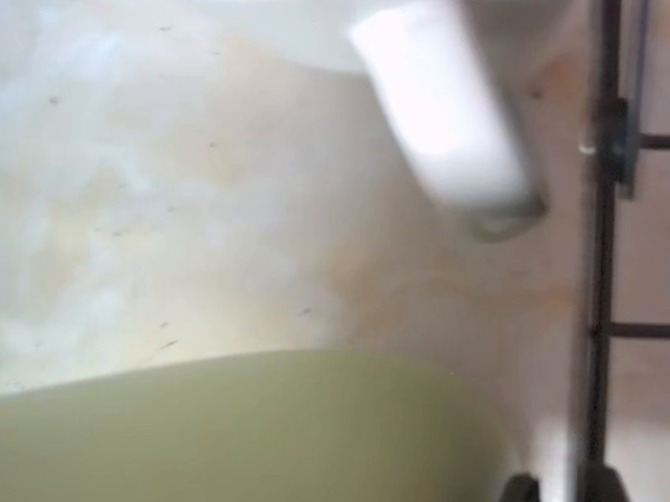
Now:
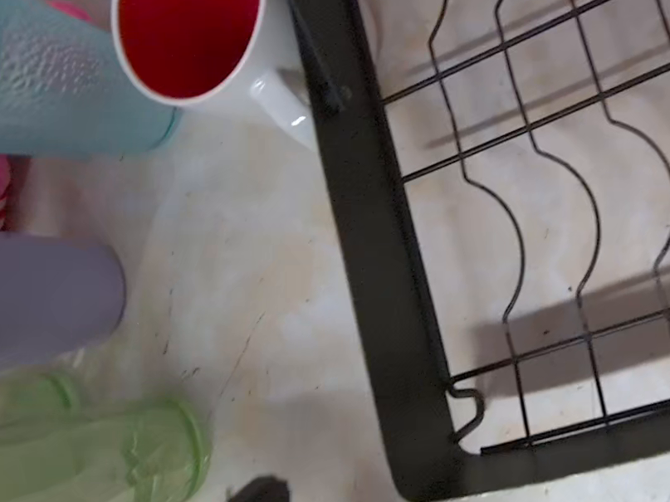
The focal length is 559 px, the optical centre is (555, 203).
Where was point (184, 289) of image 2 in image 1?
out of view
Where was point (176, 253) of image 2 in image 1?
out of view
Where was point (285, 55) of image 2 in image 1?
out of view
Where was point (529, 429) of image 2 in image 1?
out of view
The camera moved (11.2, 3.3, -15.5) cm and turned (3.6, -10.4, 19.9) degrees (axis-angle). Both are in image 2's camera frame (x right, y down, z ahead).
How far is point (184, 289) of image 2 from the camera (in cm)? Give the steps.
Match in image 1: out of view, so can't triangulate
Depth by eye ≈ 33.5 cm
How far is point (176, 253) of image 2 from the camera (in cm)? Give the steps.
Match in image 1: out of view, so can't triangulate
Depth by eye ≈ 33.8 cm
